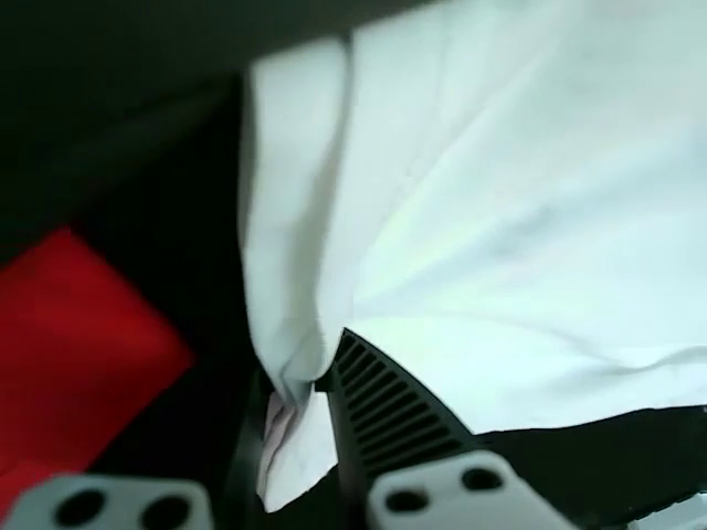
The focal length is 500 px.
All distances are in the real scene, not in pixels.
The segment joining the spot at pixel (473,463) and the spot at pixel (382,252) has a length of seven centimetres.
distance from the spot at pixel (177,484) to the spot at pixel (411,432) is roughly four centimetres
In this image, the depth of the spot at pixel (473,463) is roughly nine centimetres.
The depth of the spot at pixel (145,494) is eight centimetres.
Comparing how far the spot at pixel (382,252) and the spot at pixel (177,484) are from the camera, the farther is the spot at pixel (382,252).
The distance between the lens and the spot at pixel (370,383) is eleven centimetres.
